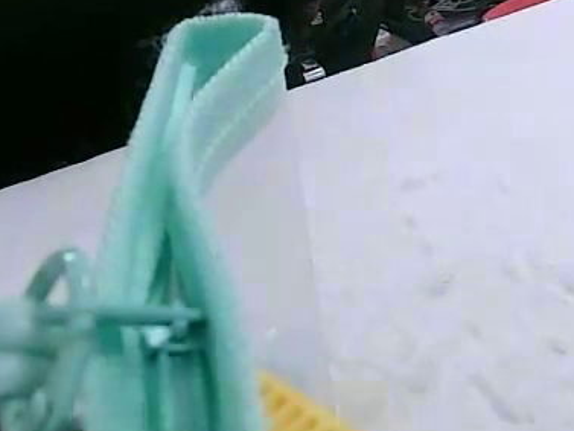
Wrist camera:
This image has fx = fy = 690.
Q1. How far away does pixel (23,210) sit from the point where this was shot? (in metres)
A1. Estimated at 0.470 m.

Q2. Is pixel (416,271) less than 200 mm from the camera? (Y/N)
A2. N.

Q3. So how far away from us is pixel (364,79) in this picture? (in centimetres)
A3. That's 56.7 cm.

